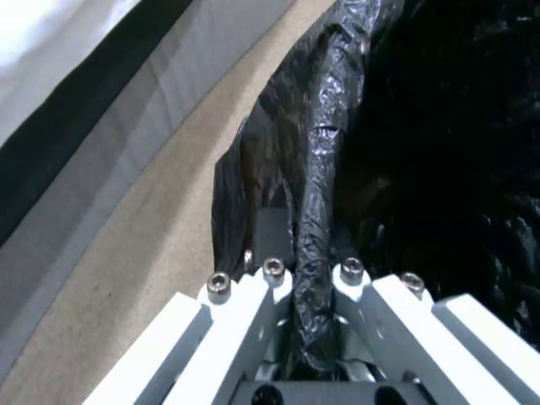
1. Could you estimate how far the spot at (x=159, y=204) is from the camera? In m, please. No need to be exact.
approx. 0.54 m
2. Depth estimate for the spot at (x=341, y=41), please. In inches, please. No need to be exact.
approx. 5 in
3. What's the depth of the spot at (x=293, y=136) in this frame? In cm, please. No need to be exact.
approx. 12 cm
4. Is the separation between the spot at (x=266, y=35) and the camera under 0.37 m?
no
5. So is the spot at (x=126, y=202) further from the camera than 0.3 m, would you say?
yes
